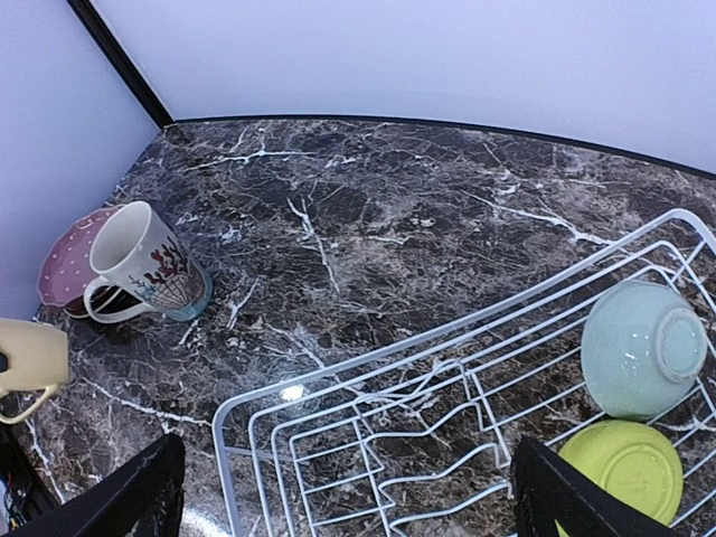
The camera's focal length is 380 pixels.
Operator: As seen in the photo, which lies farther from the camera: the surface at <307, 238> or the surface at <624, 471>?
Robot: The surface at <307, 238>
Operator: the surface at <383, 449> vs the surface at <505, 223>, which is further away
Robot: The surface at <505, 223>
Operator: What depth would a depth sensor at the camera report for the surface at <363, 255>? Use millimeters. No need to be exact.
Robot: 424 mm
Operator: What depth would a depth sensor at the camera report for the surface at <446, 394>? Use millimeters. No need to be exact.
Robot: 321 mm
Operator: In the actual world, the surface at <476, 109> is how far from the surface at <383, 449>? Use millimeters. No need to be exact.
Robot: 445 mm
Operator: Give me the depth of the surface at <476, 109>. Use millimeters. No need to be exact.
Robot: 484 mm
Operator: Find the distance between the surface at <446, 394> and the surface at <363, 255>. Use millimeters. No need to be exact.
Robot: 178 mm
